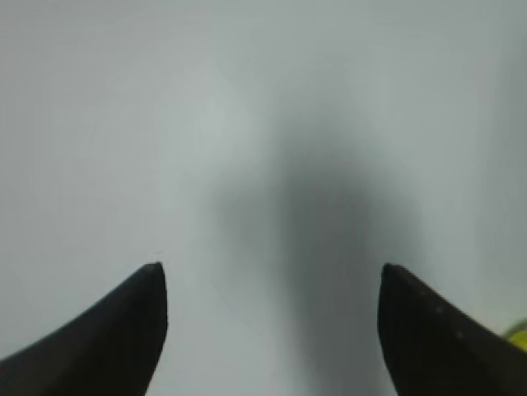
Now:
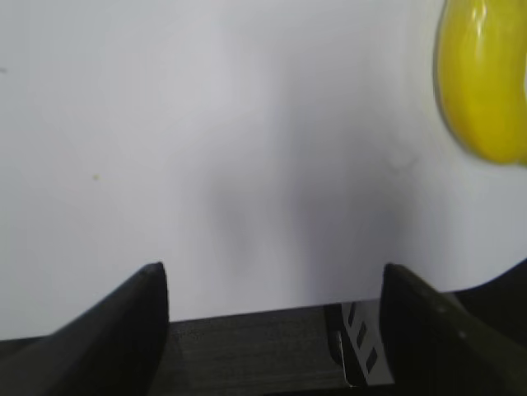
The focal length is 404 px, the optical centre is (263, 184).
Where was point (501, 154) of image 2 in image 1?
out of view
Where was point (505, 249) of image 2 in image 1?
out of view
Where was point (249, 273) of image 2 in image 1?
out of view
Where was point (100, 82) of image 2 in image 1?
out of view
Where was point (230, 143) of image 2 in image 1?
out of view
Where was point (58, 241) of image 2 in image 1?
out of view
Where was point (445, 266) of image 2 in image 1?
out of view
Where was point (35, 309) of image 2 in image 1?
out of view
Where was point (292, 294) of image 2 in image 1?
out of view
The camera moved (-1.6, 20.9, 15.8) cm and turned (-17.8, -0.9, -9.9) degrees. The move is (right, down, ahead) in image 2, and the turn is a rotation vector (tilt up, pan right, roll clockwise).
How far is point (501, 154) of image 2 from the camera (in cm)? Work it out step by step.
Match in image 1: out of view, so can't triangulate
Depth by eye: about 23.7 cm
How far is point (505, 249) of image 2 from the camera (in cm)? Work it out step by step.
Match in image 1: out of view, so can't triangulate
Depth by eye: about 27.8 cm
